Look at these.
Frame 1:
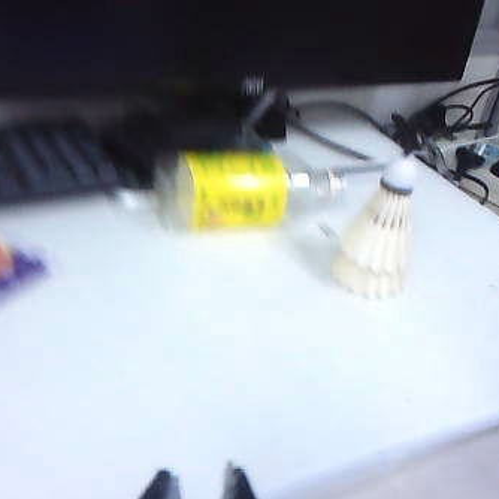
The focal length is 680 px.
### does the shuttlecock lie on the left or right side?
right

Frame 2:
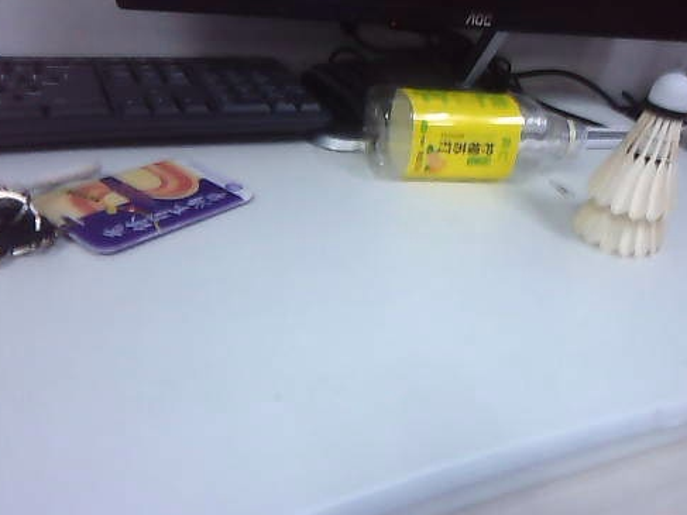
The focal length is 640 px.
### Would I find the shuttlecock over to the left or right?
right

